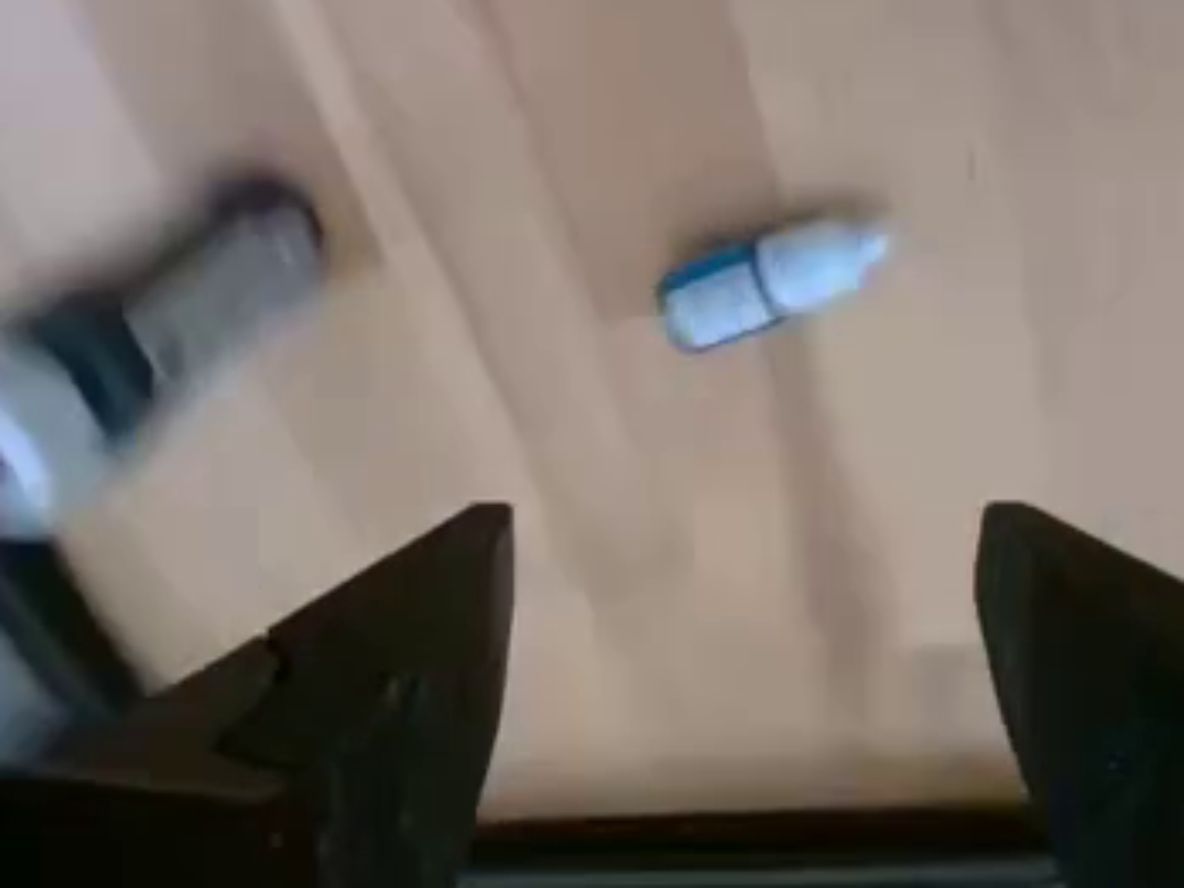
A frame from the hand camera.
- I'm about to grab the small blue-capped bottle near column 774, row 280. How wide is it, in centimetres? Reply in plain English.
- The real-world width of the small blue-capped bottle near column 774, row 280 is close to 1.7 cm.
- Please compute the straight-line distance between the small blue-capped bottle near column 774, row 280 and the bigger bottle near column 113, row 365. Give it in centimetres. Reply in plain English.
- The vector from the small blue-capped bottle near column 774, row 280 to the bigger bottle near column 113, row 365 has a length of 12.4 cm.
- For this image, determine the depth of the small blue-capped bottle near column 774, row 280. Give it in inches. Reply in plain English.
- The small blue-capped bottle near column 774, row 280 appears at a camera distance of 8.7 in.
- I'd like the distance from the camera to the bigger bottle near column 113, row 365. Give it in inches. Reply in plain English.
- In this image, the depth of the bigger bottle near column 113, row 365 is roughly 7.6 in.
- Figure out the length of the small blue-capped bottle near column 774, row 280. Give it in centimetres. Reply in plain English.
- A ruler laid along the small blue-capped bottle near column 774, row 280 would read about 4.7 cm.
